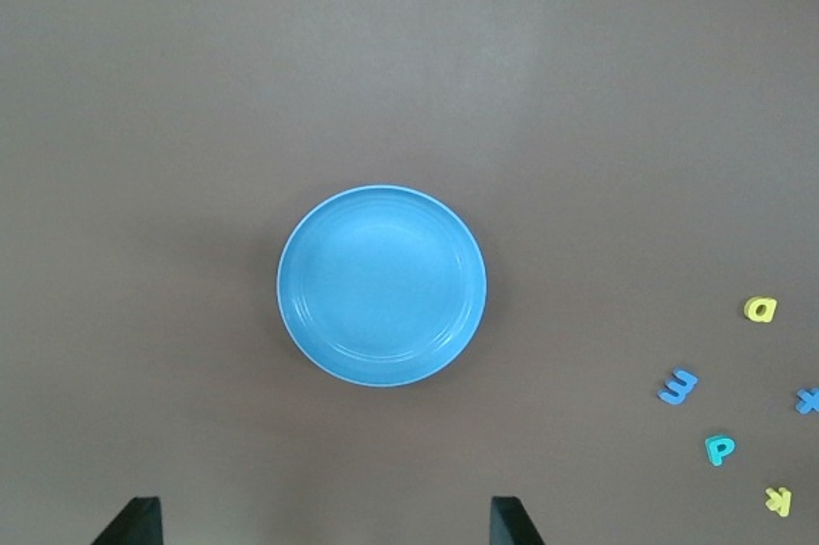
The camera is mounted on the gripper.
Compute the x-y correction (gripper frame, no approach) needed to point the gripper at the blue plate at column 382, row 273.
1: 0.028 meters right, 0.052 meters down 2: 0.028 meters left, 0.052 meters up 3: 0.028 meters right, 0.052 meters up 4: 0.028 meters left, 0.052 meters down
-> 3
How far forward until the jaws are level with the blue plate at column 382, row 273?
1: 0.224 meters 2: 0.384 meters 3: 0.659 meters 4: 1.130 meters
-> 2
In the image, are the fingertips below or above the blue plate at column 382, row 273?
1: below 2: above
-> 1
